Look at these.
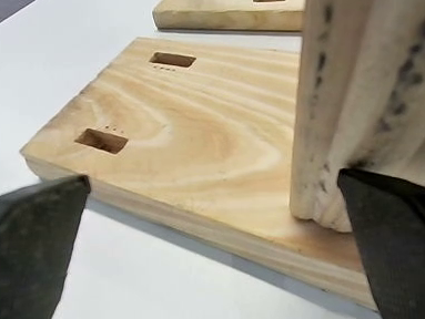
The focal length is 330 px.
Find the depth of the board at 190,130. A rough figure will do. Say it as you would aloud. Eighteen centimetres.
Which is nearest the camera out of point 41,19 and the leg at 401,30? The leg at 401,30.
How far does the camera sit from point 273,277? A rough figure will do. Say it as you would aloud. Fifteen centimetres.
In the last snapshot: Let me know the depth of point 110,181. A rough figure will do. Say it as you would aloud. Seventeen centimetres.
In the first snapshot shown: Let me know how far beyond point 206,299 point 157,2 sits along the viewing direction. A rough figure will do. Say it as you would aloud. Twenty-three centimetres.
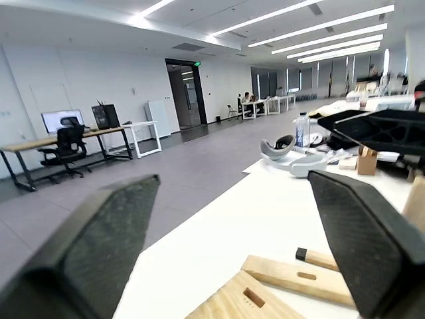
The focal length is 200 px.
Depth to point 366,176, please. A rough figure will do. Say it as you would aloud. Sixty-seven centimetres.
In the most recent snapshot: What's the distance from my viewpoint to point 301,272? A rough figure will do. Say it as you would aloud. Thirty-two centimetres.
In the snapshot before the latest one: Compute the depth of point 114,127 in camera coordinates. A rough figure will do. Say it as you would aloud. Twenty centimetres.
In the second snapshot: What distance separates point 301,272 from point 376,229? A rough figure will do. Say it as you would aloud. Thirty-one centimetres.
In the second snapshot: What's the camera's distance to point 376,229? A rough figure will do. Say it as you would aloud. Five centimetres.
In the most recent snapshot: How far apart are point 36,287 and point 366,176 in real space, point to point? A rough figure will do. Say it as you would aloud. Eighty-two centimetres.
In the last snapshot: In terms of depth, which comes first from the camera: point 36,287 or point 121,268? Point 36,287.
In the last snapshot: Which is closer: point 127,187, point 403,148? Point 127,187.
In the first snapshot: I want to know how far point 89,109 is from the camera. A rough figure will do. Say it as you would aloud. Twenty-one centimetres.
